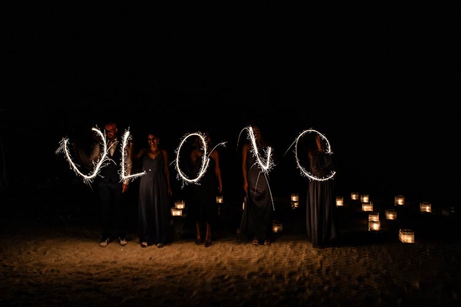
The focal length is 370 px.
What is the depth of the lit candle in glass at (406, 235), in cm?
764.1
